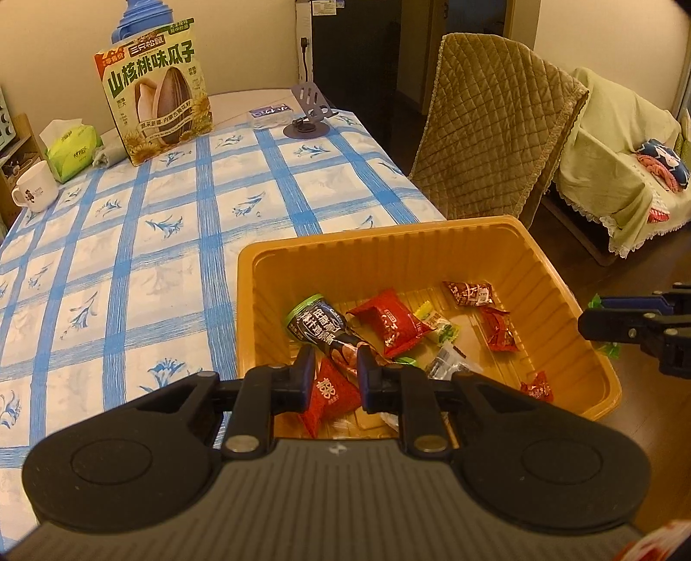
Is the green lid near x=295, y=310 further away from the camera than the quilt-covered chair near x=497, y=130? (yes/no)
No
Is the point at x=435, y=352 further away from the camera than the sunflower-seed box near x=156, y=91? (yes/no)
No
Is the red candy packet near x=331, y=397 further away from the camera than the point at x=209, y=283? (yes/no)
No
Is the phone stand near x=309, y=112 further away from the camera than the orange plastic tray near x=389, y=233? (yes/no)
Yes
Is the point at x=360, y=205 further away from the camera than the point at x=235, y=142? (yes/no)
No
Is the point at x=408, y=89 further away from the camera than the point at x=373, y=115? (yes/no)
Yes
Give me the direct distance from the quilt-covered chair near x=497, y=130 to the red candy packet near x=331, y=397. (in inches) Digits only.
29.2
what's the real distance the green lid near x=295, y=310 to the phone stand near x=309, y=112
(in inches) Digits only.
15.8
